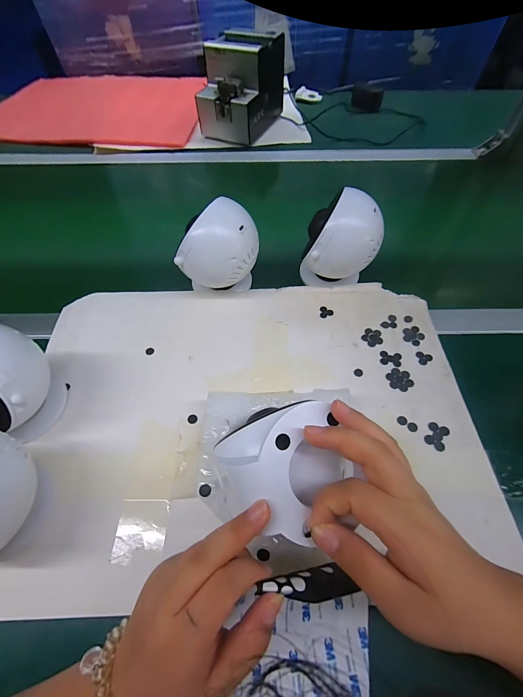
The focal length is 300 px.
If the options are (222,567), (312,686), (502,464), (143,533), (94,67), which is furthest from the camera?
(94,67)

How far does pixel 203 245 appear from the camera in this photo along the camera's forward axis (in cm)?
34.1

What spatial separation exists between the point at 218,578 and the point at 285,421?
90mm

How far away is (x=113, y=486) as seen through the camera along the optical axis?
0.293 meters

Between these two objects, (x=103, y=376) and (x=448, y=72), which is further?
(x=448, y=72)

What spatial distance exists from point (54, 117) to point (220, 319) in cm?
80.3

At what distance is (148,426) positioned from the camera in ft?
1.070

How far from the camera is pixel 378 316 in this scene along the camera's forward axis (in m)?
0.400

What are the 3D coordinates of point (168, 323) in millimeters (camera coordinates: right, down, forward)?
(-121, -33, 393)

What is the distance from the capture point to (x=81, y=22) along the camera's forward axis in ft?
2.612

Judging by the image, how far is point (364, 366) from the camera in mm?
364

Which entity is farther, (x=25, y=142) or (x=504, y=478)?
(x=25, y=142)

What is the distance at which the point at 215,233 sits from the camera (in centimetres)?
33.4

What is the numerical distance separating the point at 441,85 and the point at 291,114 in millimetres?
549

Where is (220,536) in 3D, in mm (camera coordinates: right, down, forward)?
(-23, 105, 168)

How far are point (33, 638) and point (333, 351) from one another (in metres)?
0.403

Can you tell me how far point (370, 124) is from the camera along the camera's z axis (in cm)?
69.2

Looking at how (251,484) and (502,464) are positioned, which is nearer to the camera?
(251,484)

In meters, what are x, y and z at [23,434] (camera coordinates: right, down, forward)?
(-0.248, 0.090, 0.312)

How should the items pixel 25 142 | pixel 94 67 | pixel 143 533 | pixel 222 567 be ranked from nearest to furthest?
pixel 222 567 → pixel 143 533 → pixel 25 142 → pixel 94 67

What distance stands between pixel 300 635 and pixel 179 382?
0.252 meters

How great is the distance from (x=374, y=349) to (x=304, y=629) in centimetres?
28.1

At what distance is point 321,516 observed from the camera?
0.173 metres
